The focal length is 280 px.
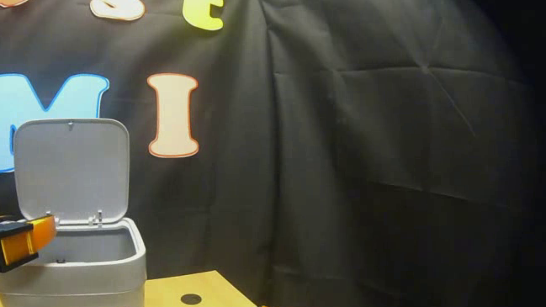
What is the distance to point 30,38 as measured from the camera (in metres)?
0.449

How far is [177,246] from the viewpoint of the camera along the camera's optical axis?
734 mm

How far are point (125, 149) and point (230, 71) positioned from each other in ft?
2.056

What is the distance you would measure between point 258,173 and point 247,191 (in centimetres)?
8.2

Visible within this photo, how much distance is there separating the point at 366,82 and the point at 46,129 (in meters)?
0.880

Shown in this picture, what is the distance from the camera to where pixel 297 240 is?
0.892 m

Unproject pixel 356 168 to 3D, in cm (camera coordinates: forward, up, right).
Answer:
(83.6, -4.4, 27.1)

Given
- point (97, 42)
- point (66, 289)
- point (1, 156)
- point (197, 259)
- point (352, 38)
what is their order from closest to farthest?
point (66, 289) < point (1, 156) < point (97, 42) < point (197, 259) < point (352, 38)

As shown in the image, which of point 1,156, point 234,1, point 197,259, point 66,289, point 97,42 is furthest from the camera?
point 234,1

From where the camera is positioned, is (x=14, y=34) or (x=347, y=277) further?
(x=347, y=277)

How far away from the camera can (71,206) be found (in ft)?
1.081

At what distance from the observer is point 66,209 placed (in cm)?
32.3

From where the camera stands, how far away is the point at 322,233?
858 millimetres

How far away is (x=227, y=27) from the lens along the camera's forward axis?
941 mm

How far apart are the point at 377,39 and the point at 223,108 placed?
62.9 cm

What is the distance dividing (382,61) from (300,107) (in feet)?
1.184

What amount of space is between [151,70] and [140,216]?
498mm

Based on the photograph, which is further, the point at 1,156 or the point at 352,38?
the point at 352,38

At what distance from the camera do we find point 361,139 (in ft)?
2.739

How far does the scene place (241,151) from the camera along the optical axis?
0.900m

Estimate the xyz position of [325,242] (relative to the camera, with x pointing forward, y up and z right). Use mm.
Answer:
(850, -325, 190)

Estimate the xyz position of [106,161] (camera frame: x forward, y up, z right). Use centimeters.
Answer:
(36.6, -0.7, -26.1)
